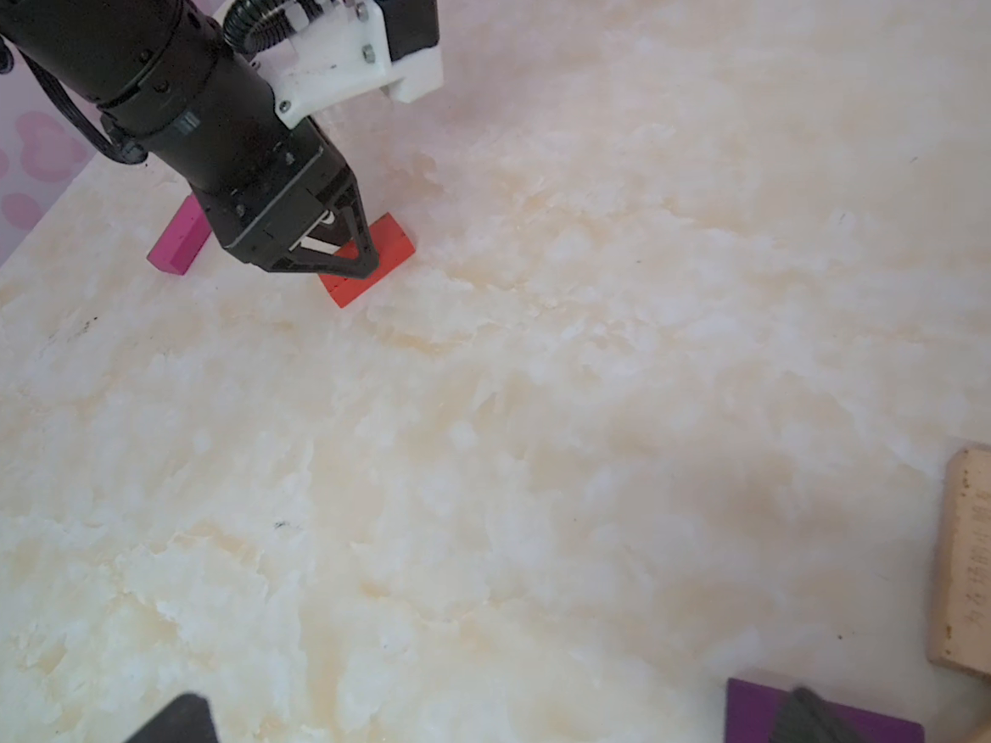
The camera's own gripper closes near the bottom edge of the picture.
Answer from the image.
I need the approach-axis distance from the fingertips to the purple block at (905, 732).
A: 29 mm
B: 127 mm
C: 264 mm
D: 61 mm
D
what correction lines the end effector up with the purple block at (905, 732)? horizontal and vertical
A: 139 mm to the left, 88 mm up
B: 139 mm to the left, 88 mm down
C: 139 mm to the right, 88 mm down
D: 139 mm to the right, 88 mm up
C
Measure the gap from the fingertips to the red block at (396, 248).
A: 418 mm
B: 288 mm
B
